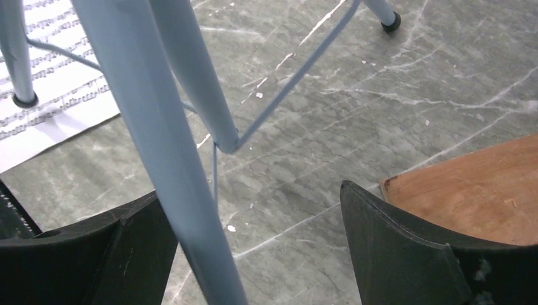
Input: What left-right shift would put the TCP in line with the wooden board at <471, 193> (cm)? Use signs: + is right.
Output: 19
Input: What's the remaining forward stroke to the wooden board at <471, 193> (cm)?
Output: 5
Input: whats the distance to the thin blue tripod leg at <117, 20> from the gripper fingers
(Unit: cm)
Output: 11
